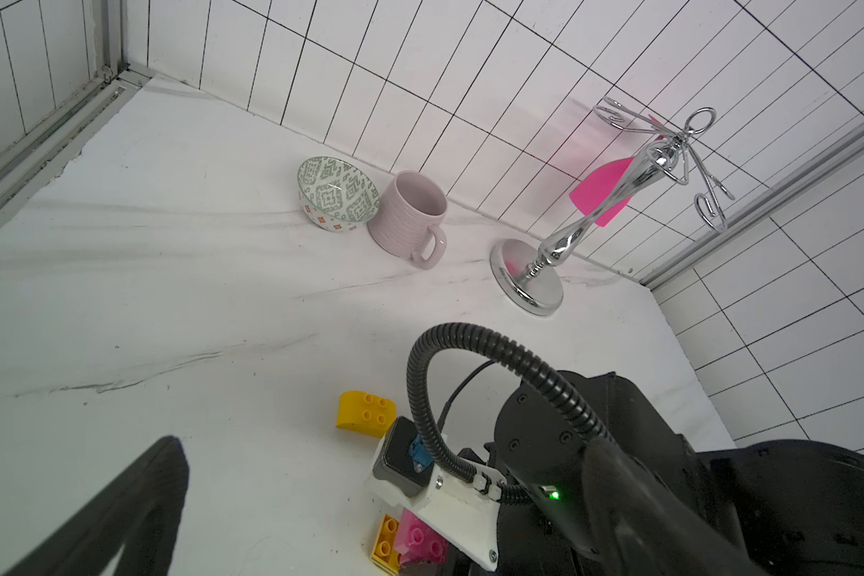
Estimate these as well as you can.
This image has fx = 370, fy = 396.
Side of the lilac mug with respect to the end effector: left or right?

right

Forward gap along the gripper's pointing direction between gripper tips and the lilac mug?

404 mm

